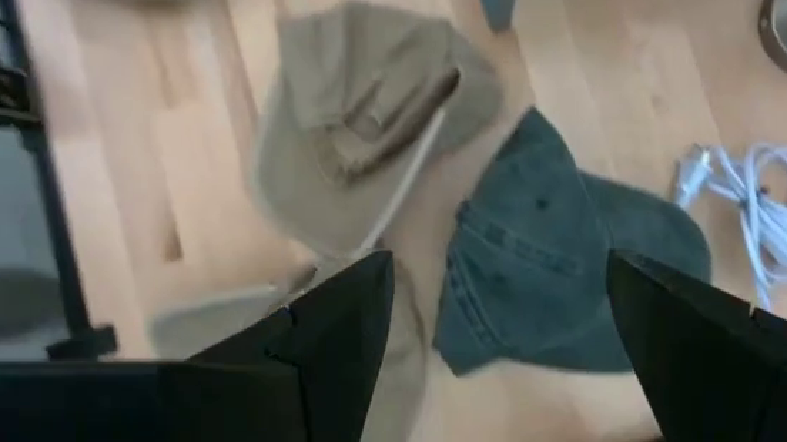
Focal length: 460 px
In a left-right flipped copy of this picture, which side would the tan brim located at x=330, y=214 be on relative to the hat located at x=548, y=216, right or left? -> right
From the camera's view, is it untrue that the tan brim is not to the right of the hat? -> no
